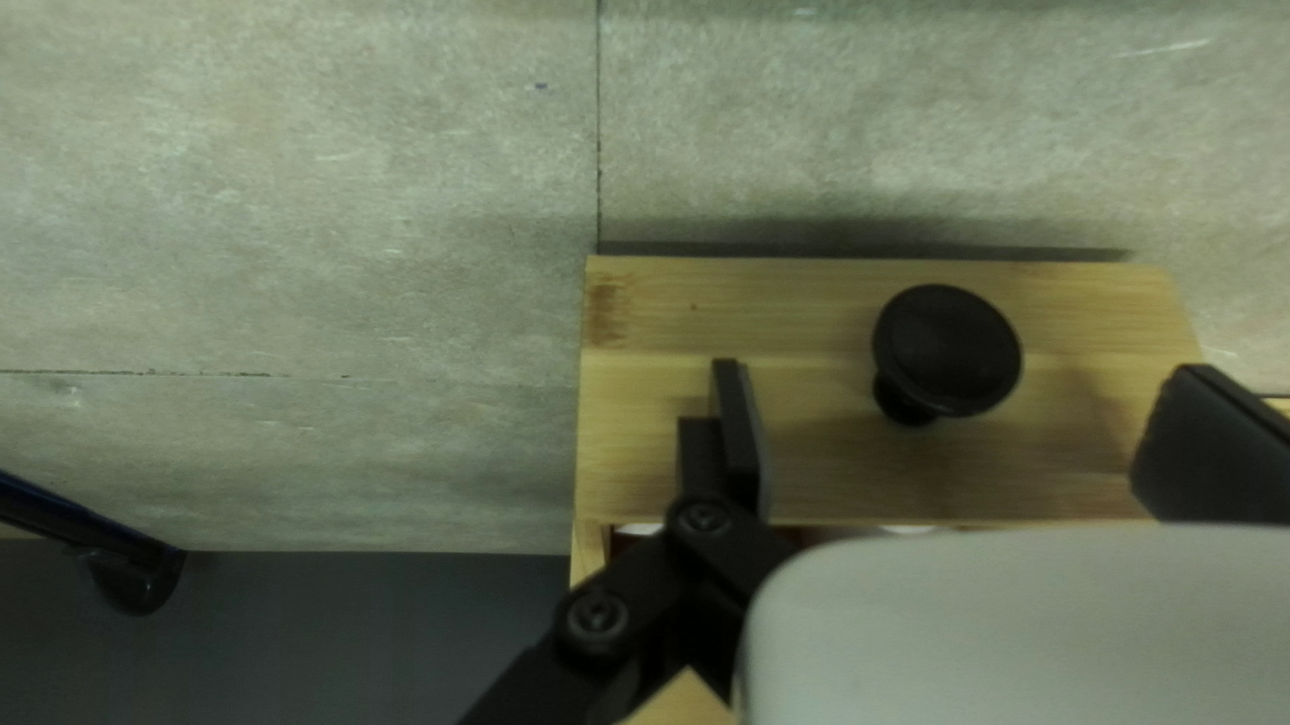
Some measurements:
Please work out how wide the black knob located at (945,344) is. Answer in mm. Number only.
=> 34
Estimate depth: the black knob located at (945,344). Answer in mm. Number only.
=> 163
